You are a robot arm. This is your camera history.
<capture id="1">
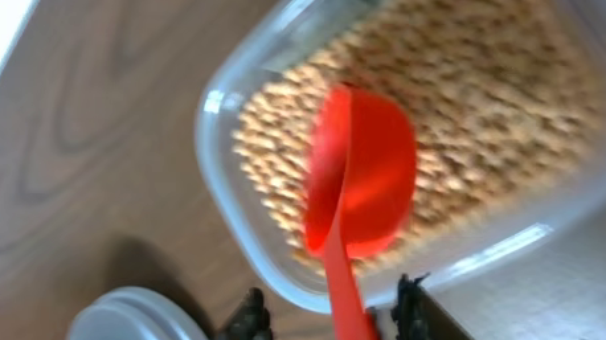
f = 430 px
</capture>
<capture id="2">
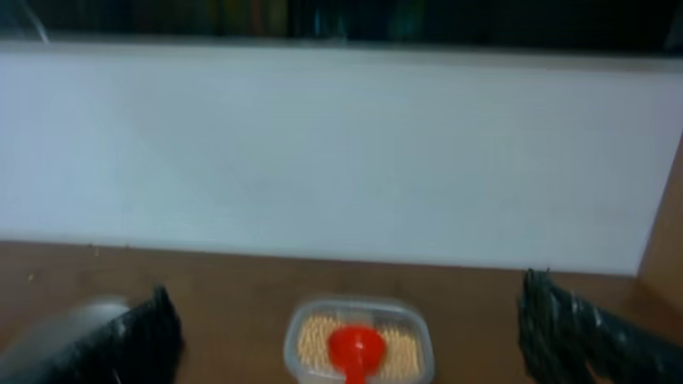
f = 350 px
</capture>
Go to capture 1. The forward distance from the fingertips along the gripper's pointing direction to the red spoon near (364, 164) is 65 millimeters.
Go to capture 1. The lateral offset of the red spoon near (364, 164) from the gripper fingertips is 15 millimeters to the right.
